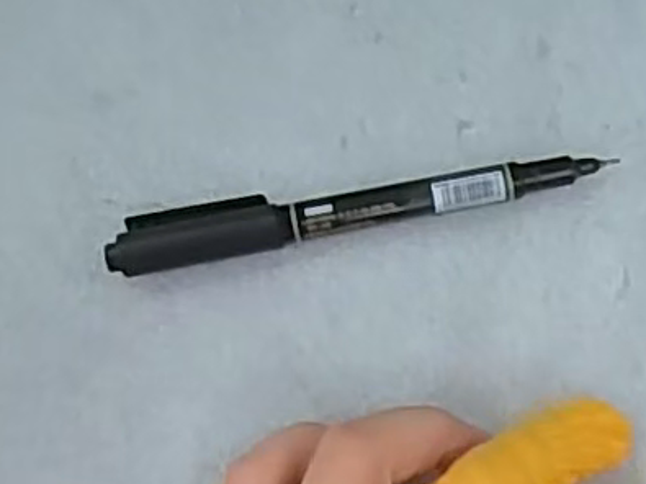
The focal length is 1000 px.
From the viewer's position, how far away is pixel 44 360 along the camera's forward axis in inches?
10.29

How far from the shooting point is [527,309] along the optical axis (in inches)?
10.18

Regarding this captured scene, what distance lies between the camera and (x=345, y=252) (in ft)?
0.870

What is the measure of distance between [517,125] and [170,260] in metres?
0.101

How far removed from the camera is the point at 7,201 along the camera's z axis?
0.906ft

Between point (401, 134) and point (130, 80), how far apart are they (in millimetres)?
78

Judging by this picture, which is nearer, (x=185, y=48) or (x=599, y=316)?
(x=599, y=316)

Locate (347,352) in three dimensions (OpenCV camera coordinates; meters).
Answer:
(0.007, 0.028, 0.258)

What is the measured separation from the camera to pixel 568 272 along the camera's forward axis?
0.261m

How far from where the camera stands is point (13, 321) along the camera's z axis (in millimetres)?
264

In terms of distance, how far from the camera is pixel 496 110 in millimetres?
274

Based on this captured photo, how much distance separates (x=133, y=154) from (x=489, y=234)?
0.100m

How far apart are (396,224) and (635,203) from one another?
0.212ft

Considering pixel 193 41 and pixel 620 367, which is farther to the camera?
pixel 193 41

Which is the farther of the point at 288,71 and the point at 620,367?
the point at 288,71

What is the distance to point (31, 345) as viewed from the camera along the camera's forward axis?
0.262 metres

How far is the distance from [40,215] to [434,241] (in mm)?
106

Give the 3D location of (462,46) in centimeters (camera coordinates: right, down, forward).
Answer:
(4.0, -5.6, 27.9)

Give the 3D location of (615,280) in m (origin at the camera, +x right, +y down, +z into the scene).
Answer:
(0.077, 0.010, 0.259)

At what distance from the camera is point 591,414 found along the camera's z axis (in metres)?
0.233

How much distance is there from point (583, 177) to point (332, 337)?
0.080 metres
